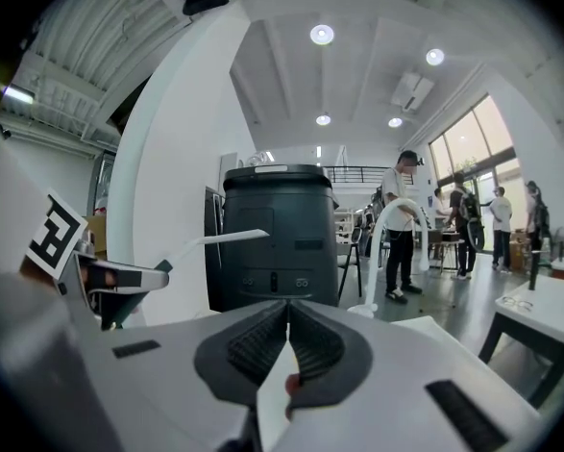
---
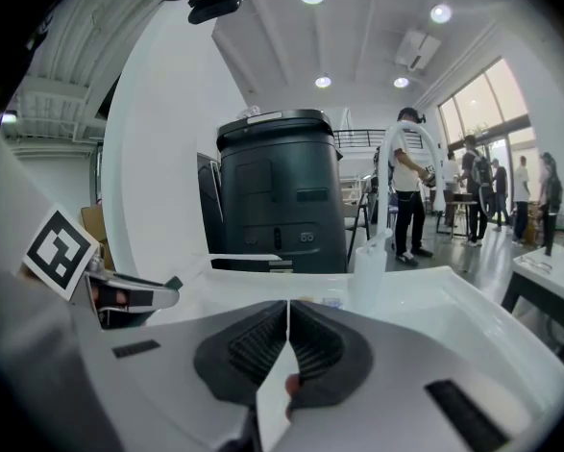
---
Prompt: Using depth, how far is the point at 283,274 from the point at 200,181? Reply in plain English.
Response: The real-world distance between the point at 283,274 and the point at 200,181 is approximately 2.4 ft.

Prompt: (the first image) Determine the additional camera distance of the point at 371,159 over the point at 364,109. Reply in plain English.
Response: The camera's distance to the point at 371,159 is greater than its distance to the point at 364,109 by 3.8 ft.

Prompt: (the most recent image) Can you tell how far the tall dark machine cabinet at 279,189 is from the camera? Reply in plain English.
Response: The estimated depth of the tall dark machine cabinet at 279,189 from the camera is 1.8 ft.

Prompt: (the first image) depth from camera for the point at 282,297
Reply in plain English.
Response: Measured from the camera, the point at 282,297 is 1.9 ft away.

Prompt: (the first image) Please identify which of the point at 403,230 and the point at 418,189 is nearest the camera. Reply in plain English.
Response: Of the point at 403,230 and the point at 418,189, the shallower in depth is the point at 403,230.

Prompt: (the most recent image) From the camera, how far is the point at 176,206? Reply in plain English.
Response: From the look of it, the point at 176,206 is 1.1 ft from the camera.

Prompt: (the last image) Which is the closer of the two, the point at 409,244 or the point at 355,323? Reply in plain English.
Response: Of the point at 409,244 and the point at 355,323, the one in front from the camera's view is the point at 355,323.

